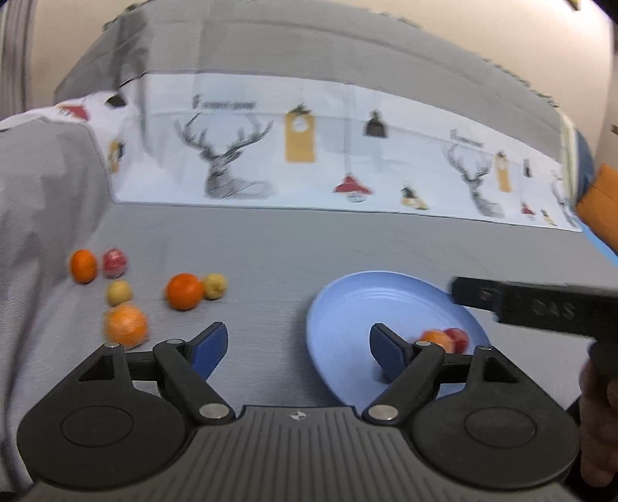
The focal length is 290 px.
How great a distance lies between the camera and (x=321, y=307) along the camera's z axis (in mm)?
269

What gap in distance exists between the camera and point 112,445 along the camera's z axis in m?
0.041

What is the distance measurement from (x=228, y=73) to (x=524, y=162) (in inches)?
36.00

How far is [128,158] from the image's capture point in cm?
43.8

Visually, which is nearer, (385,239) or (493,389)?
(493,389)

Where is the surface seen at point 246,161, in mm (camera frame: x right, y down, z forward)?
(-103, -181, 514)

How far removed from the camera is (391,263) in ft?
1.268

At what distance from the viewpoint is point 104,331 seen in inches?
7.88

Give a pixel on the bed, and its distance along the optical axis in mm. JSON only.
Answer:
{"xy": [309, 246], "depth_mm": 391}

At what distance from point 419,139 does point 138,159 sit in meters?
0.613

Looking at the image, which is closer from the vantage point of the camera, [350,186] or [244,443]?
[244,443]

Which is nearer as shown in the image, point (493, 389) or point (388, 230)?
point (493, 389)

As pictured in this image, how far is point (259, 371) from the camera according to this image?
22.5 centimetres

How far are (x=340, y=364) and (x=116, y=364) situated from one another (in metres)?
0.197

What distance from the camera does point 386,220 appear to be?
0.487 metres

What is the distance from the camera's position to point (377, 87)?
0.552 meters

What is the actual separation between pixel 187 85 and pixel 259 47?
0.169 meters

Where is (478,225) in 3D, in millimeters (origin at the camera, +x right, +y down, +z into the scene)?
(395, -72, 552)
